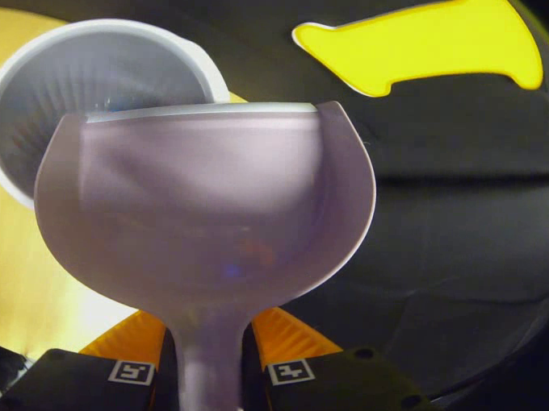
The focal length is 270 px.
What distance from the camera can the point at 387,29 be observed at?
0.188 metres

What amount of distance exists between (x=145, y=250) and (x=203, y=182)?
0.212 ft

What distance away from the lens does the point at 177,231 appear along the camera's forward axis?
0.531 feet

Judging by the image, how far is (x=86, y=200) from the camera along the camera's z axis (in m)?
0.143

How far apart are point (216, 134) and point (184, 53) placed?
151 mm

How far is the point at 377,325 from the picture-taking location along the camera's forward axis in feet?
1.866

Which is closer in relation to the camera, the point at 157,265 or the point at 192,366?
the point at 192,366

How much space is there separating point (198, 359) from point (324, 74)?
0.365 meters

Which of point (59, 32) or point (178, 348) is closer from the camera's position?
point (178, 348)

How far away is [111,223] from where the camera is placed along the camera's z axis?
148mm

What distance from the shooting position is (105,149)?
0.489ft

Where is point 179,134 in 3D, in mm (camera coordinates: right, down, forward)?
(-63, -55, 159)

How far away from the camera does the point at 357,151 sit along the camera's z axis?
16.3 centimetres

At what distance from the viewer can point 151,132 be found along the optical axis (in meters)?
0.155

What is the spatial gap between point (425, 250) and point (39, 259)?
76.2cm

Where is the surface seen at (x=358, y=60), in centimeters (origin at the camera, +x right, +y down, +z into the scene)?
(11.5, -19.0, 25.4)

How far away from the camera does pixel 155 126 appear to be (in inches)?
6.10

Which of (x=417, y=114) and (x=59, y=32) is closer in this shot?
(x=59, y=32)

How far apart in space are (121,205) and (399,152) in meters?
0.464

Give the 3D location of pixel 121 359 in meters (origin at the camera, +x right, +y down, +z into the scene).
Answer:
(-0.052, 0.070, 0.069)

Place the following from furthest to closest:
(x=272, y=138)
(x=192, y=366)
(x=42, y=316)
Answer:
1. (x=42, y=316)
2. (x=272, y=138)
3. (x=192, y=366)

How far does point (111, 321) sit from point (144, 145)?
1.271ft

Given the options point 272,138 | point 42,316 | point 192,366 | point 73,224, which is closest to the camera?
point 192,366
